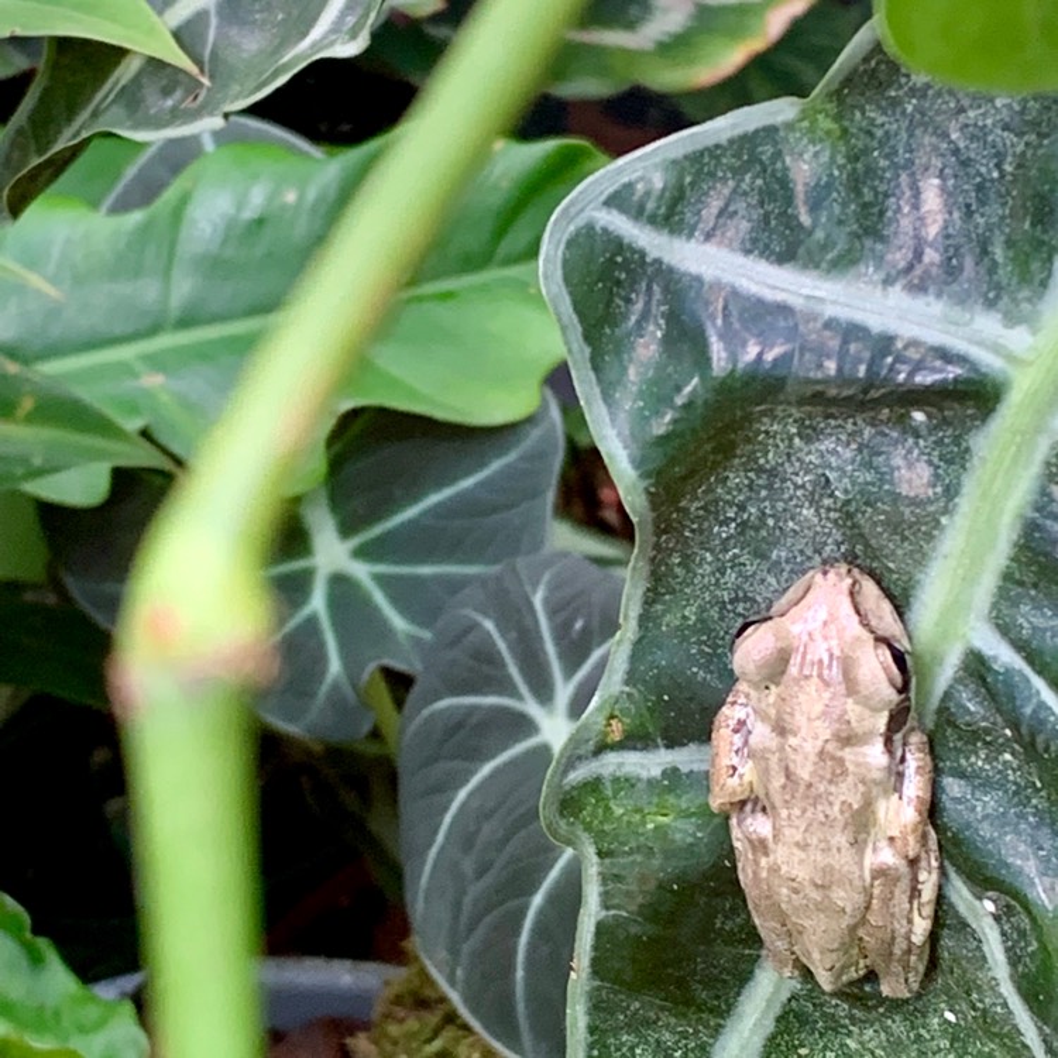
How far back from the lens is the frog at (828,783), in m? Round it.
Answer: Somewhere near 0.16 m.
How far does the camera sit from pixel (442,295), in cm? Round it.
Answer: Looks like 22 cm.
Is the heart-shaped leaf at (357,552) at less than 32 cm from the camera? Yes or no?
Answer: Yes.
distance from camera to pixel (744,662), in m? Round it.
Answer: 0.16 m or so.
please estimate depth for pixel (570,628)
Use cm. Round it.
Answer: Pixel (570,628) sits about 21 cm away.
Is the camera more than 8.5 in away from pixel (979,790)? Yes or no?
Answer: No.
